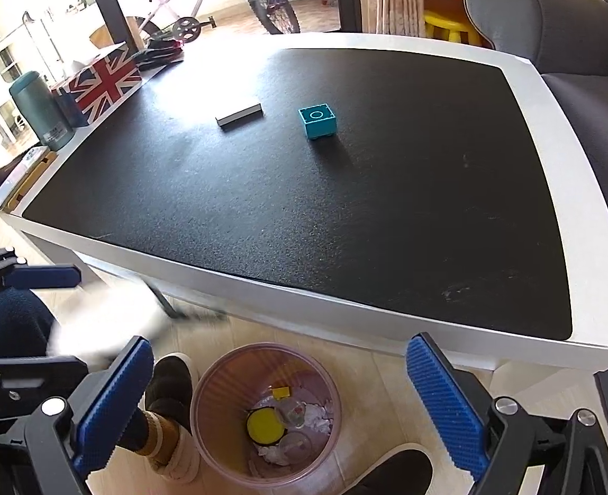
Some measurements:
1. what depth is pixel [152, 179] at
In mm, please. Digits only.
325
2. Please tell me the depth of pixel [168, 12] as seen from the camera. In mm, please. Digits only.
1270
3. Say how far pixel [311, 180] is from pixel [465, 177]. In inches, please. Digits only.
5.6
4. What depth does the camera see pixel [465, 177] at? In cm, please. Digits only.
26.6
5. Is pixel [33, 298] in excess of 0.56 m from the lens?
nope
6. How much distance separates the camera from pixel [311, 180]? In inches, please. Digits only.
11.3
